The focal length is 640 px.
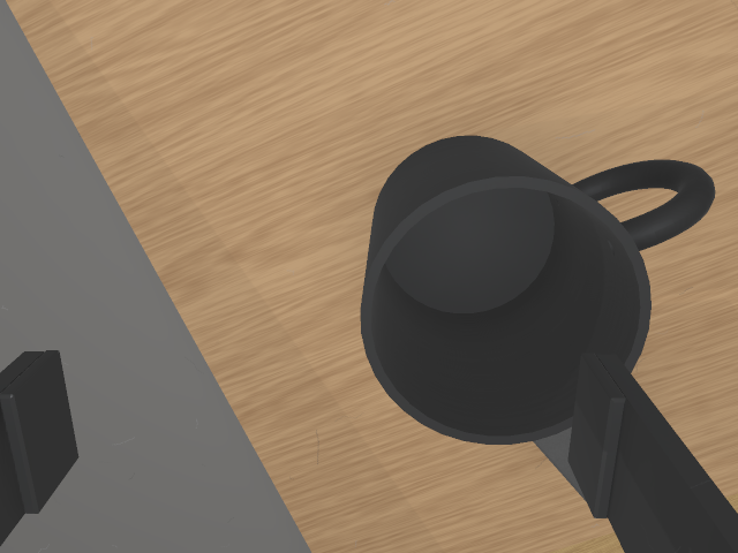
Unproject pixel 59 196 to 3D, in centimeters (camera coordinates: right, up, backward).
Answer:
(-13.5, 3.5, -28.1)

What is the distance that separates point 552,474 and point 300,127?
20.1 cm

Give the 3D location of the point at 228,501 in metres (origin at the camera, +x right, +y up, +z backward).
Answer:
(-0.071, -0.114, -0.327)

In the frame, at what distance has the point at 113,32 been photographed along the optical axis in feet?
0.841

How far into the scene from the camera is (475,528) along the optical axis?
0.323 metres

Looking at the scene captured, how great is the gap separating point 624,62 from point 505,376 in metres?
0.133

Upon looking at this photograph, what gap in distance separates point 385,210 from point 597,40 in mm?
116

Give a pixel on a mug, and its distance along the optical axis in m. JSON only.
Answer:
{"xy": [509, 282], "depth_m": 0.278}

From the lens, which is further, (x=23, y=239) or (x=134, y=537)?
(x=134, y=537)

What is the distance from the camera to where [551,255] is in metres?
0.270

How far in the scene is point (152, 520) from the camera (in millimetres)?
332

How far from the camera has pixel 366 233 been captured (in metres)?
0.278

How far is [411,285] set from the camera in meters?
0.280

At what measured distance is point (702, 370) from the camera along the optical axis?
292mm

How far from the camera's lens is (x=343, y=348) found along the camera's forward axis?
0.295 meters

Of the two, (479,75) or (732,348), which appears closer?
(479,75)

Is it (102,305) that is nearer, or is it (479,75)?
(479,75)

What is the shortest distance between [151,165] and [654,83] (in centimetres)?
20.7
